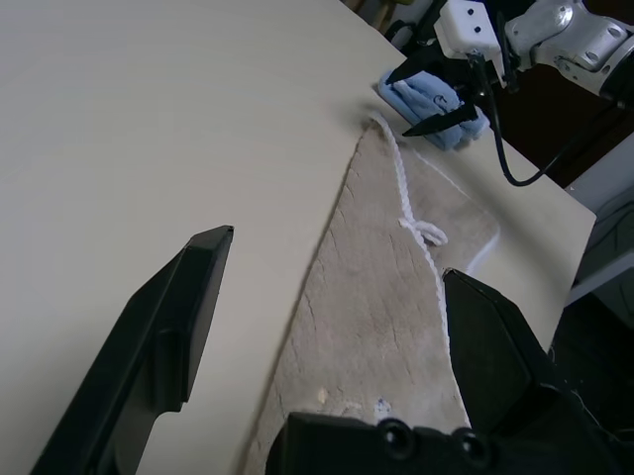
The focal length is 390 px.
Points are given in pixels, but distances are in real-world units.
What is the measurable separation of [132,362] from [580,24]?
466 mm

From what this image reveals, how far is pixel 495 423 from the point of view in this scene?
0.09 meters

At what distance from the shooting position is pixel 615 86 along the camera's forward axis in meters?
0.36

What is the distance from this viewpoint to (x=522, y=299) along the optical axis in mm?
365

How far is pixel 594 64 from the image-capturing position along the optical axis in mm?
361

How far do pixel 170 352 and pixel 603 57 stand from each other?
45.0cm

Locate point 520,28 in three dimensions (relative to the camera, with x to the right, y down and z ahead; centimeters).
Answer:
(20.3, -21.2, 38.7)

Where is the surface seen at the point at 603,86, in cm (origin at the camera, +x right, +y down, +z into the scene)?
(27.1, -14.5, 36.8)

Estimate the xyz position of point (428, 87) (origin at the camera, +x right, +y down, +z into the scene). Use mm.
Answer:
(150, -205, 524)

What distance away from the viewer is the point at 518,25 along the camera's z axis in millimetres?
388

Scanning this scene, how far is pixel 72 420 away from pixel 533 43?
0.47 m

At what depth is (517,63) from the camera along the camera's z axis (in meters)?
0.40

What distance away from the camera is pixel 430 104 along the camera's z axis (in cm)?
51.3

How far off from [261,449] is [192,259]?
0.433 feet

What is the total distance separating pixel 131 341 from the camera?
7.2cm

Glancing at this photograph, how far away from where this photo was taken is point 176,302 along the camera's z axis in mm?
82
